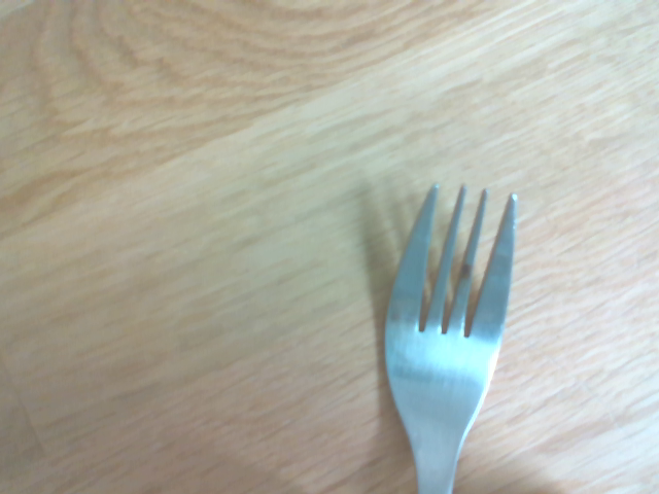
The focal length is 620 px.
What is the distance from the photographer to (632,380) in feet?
0.50

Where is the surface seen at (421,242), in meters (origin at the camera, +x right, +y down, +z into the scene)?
(0.022, 0.000, 0.150)

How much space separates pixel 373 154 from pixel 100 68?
0.229ft

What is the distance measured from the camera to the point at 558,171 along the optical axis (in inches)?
6.21

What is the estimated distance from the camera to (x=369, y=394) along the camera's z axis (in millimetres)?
150

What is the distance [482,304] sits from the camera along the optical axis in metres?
0.15

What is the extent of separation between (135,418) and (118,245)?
0.04 meters

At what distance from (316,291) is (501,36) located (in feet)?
0.26

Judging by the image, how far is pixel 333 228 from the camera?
0.15 metres

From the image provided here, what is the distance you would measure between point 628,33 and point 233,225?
0.11 meters

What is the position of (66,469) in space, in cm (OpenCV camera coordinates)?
(-6.1, 5.2, 14.5)

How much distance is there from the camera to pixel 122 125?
0.15 m

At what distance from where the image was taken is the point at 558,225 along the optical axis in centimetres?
15.6

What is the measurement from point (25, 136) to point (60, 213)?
0.068ft

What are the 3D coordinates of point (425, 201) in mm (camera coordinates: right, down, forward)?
(23, -10, 152)

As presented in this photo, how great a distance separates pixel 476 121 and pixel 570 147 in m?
0.03

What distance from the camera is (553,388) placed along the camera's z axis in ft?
0.50

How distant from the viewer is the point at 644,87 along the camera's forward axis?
6.34 inches
